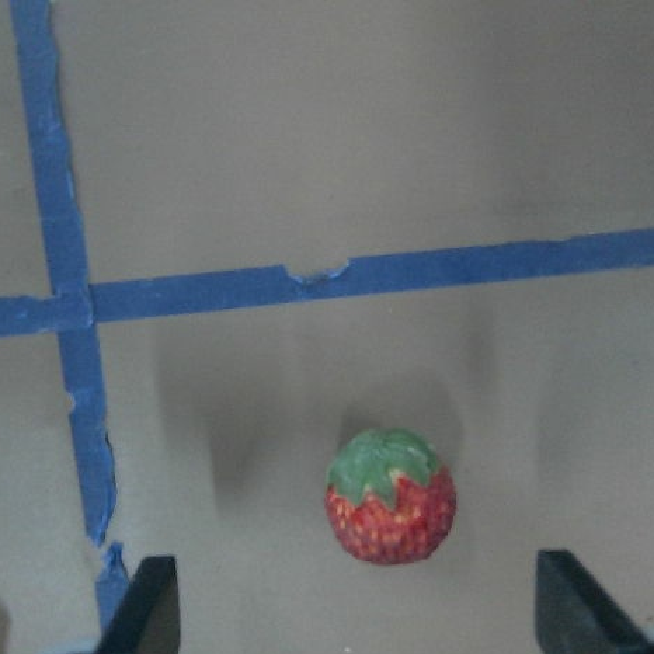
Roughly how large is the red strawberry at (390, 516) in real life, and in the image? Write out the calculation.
Physical size ~ 3.1 cm
Endpoints: (390, 430), (390, 563)
Size in pixels = 563 - 430 = 133 px
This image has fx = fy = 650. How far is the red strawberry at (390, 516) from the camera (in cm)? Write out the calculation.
Distance = focal length * physical size / size in pixels = 650 * 3.1 / 133 = 15.2 cm
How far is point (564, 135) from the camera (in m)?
0.168
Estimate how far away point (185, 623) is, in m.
0.180
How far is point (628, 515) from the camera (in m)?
0.185
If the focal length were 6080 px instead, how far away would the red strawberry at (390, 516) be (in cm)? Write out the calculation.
Distance = focal length * physical size / size in pixels = 6080 * 3.1 / 133 = 141.7 cm
